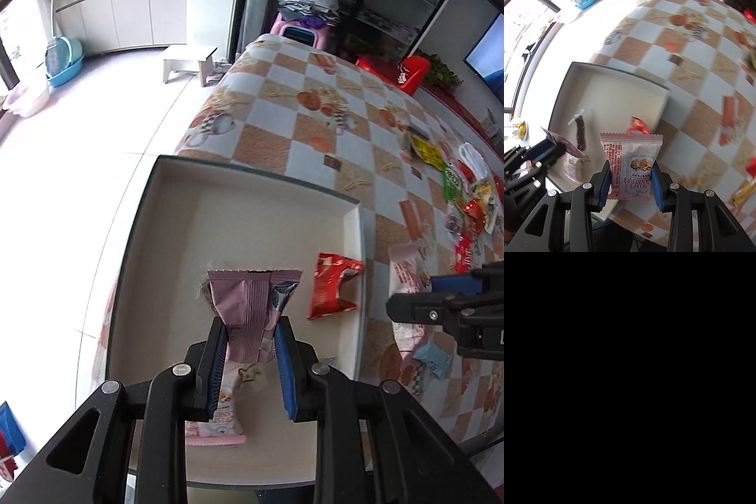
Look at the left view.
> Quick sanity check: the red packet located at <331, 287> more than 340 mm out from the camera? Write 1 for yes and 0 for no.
0
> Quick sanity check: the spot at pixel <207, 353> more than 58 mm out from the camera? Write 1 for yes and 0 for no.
1
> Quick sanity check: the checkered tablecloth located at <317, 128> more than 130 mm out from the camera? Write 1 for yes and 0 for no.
1
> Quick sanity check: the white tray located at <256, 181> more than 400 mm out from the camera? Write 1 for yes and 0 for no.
0
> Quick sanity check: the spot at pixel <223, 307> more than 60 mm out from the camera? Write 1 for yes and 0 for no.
1
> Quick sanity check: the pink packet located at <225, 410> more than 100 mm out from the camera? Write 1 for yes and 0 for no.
1
